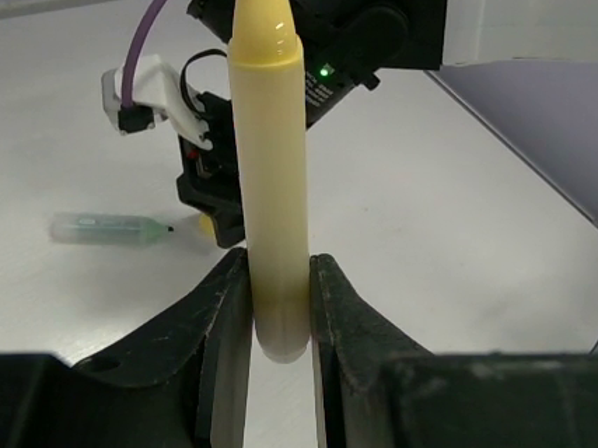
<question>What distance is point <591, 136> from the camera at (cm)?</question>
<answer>78.3 cm</answer>
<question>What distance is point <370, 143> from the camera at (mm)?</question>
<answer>707 mm</answer>
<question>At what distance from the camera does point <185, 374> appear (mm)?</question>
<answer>69 mm</answer>
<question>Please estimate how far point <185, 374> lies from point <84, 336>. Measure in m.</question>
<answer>0.405 m</answer>
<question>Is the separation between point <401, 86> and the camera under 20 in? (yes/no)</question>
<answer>no</answer>
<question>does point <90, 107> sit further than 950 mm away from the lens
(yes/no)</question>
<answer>no</answer>
